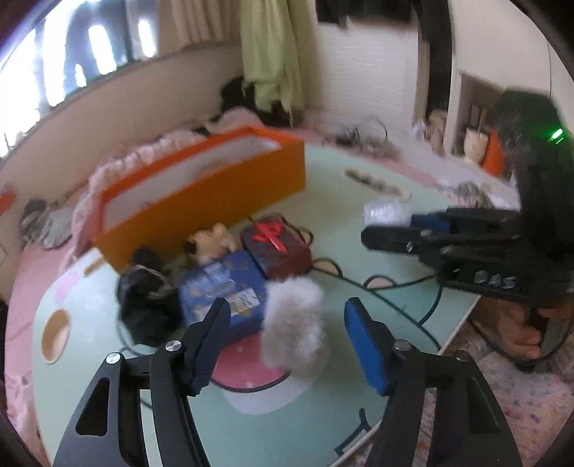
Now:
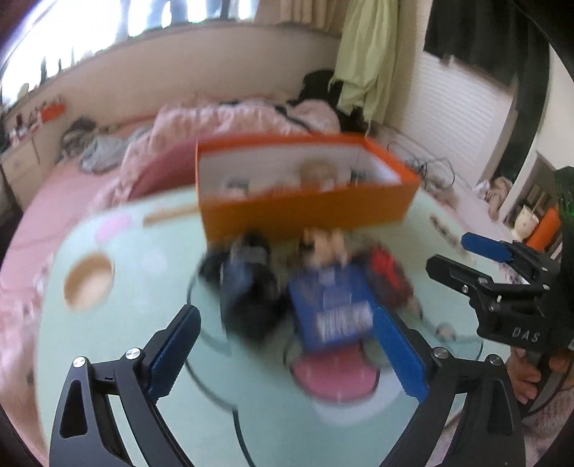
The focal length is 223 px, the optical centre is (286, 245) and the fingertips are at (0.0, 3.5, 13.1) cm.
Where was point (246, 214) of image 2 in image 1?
[135, 235]
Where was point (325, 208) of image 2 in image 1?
[211, 204]
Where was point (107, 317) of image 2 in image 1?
[71, 356]
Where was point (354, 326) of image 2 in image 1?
[243, 311]
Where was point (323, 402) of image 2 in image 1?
[233, 392]
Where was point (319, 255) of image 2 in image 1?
[206, 251]
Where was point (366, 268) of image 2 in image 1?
[250, 248]
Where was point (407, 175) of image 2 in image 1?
[286, 139]
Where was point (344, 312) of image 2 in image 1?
[231, 299]
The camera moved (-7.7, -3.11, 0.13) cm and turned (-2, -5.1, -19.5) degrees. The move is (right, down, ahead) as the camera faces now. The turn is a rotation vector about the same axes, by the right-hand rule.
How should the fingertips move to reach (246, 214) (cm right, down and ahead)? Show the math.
Match in image 1: (135, 235)
Lens distortion: too large to triangulate
Depth by eye ≈ 17.1 cm
Right of the camera = (x - centre x) × depth / focal length = (246 - 286) × 17.1 / 223 = -3.1 cm
Down from the camera = (y - centre y) × depth / focal length = (214 - 245) × 17.1 / 223 = -2.4 cm
From the fingertips = (right, down, depth) - fingertips = (-3.1, -2.4, 17.1) - (0.0, 3.5, 13.1) = (-3.1, -5.9, 4.0) cm
Would closing now pinch that exact spot? no
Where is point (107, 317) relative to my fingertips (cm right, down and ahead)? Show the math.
Match in image 1: (71, 356)
Lens distortion: significant, but it mostly cancels in the depth
Corrected for the turn = (71, 356) rotated by (2, 5.1, 19.5) degrees = (88, 271)
Disparity in y = 271 - 317 = -46 px
Pixels from centre = 271 - 245 = 26 px
Depth = (focal length × move down - pixels from centre × move ahead) / disparity = (223 × (-3.11) - 26 × 0.13) / (-46) = (-693.53 - 3.38) / (-46) = -696.91 / (-46) = 15.2 cm
Right of the camera ≈ -17.0 cm
Down from the camera ≈ 6.8 cm
From the fingertips = (right, down, depth) - fingertips = (-17.0, 6.8, 15.2) - (0.0, 3.5, 13.1) = (-17.0, 3.3, 2.1) cm
Would closing now pinch that exact spot? no
